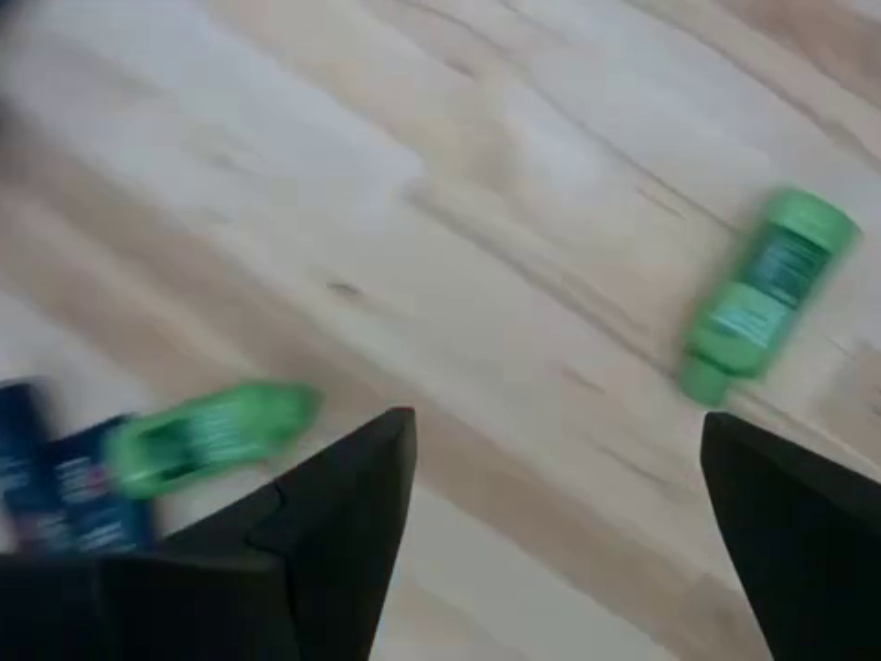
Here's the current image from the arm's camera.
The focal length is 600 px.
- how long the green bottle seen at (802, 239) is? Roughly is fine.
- 0.10m.
